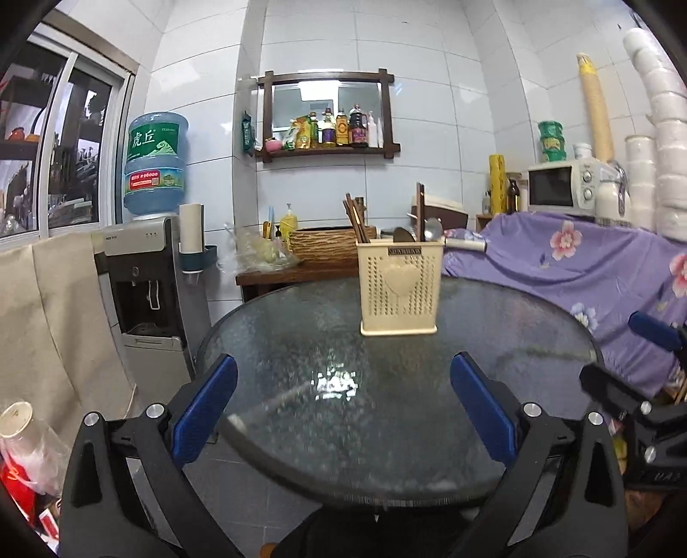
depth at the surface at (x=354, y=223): 45.4 cm.
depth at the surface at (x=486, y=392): 7.8 cm.
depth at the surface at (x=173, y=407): 6.7 cm.
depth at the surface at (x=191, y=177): 90.7 cm.
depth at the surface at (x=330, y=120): 121.2 cm.
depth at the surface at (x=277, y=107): 123.1 cm.
